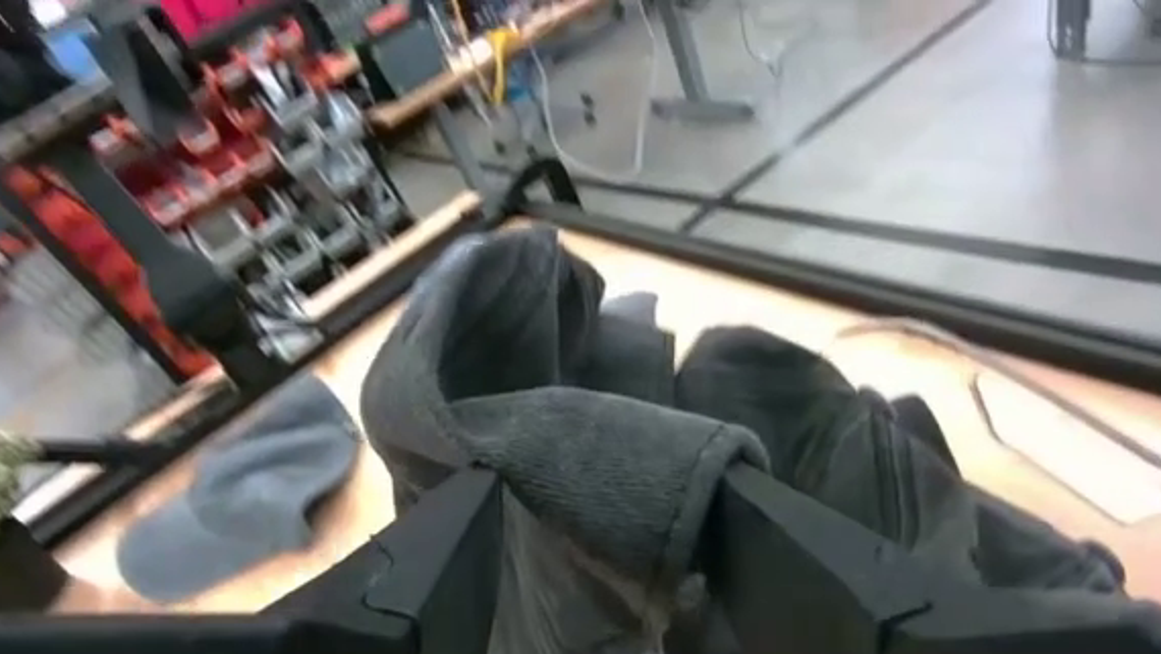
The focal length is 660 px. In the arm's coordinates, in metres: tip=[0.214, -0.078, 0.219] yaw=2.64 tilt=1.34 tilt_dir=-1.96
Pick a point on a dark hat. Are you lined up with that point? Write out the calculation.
Dark hat: at (585, 479)
Spot straight below the gripper: (598, 482)
Gap right in the picture ~ 0.001 m
Gap up in the picture ~ -0.008 m
Picture right, in the arm's axes = (cos(yaw), sin(yaw)) = (cos(2.64), sin(2.64)) = (-0.877, 0.481)
Picture up, in the arm's axes = (-sin(yaw), cos(yaw)) = (-0.481, -0.877)
Move = gap right * picture right + gap up * picture up = 0.001 * (-0.877, 0.481) + (-0.008) * (-0.481, -0.877) = (0.003, 0.007) m
Goal = tip + move = (0.214, -0.078) + (0.003, 0.007) = (0.217, -0.071) m
Length of the move = sqrt(0.003**2 + 0.007**2) = 0.008 m
Lined up (within 0.02 m)? 0.008 < 0.02, so yes
